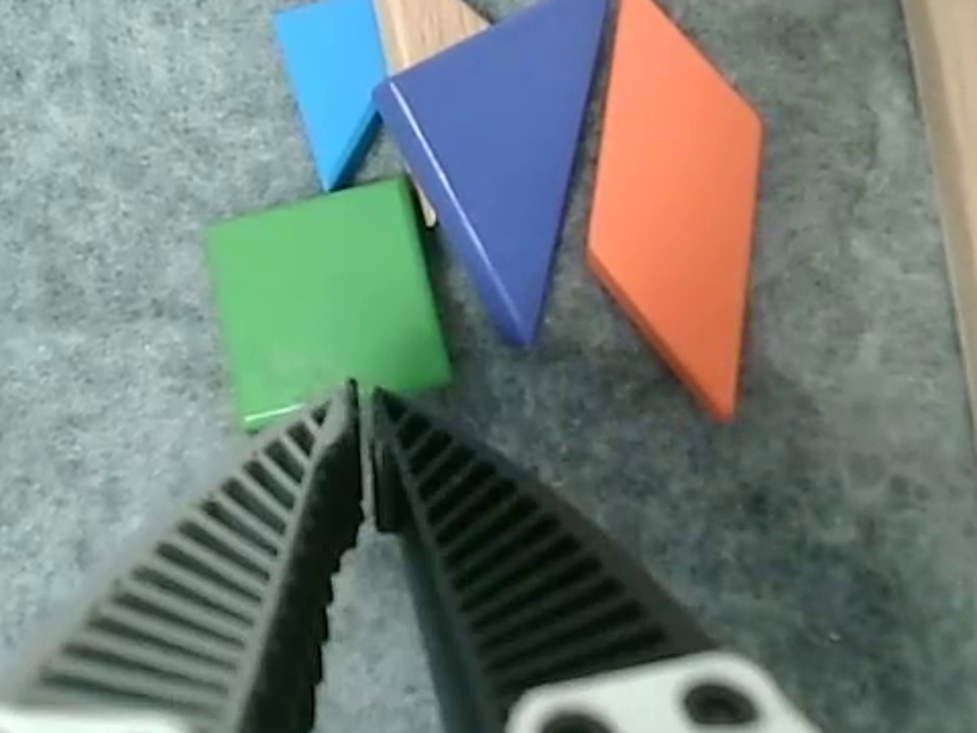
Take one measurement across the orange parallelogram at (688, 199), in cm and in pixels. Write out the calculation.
Physical size ≈ 2.5 cm
Edge pixels: (593, 190), (755, 207)
Apparent size = √((755 - 593)² + (207 - 190)²) = 163 px
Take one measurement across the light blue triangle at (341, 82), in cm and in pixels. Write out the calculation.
Physical size ≈ 2.8 cm
Edge pixels: (319, 1), (362, 156)
Apparent size = √((362 - 319)² + (156 - 1)²) = 161 px
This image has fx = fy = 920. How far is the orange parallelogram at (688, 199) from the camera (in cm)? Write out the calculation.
Distance = focal length · physical size / apparent size = 920 · 2.5 / 163 = 14.1 cm
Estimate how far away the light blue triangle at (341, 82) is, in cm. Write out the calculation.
Distance = focal length · physical size / apparent size = 920 · 2.8 / 161 = 16.0 cm
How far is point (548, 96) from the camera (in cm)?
14.7
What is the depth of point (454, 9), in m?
0.151
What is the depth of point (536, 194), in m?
0.144
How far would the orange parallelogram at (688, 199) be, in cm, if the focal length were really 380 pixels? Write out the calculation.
Distance = focal length · physical size / apparent size = 380 · 2.5 / 163 = 5.8 cm
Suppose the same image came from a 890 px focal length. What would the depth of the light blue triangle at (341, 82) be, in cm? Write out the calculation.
Distance = focal length · physical size / apparent size = 890 · 2.8 / 161 = 15.5 cm
